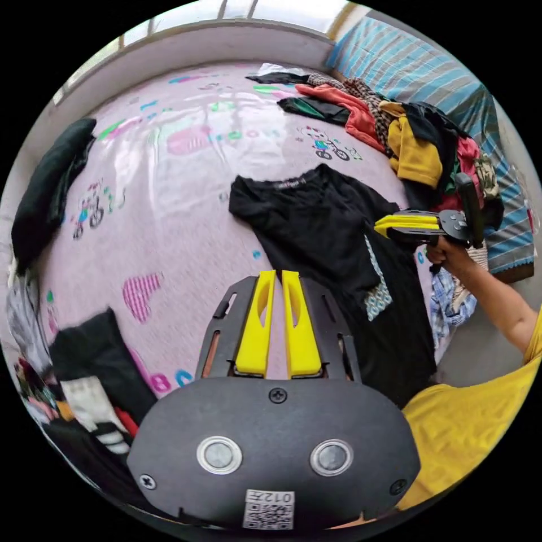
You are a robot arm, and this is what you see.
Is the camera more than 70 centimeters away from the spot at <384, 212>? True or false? false
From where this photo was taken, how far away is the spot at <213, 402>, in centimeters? 4.3 centimeters
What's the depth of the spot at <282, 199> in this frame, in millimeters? 368 millimeters
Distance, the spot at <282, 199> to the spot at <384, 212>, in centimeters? 36.1 centimeters
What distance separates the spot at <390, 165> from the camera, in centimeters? 56.7 centimeters
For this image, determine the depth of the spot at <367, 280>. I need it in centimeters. 36.6 centimeters
